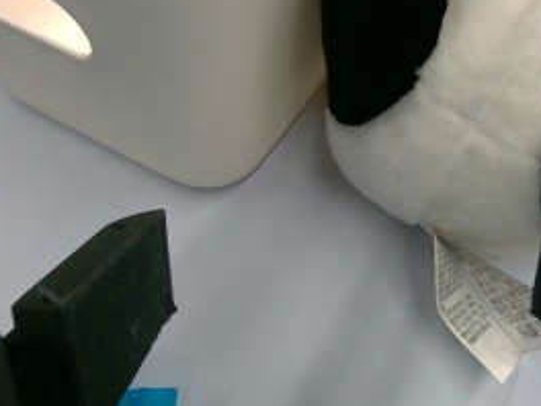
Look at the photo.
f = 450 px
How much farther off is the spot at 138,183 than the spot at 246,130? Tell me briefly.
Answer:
Close to 4.7 centimeters.
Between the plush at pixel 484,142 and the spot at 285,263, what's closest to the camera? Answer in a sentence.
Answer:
The plush at pixel 484,142 sits closer.
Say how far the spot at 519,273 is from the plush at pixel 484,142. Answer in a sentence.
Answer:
It's about 9.6 centimeters.
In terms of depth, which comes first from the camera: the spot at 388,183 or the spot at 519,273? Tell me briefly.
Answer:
The spot at 388,183, I think.
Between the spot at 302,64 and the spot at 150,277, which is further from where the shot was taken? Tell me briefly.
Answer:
The spot at 302,64, by depth.
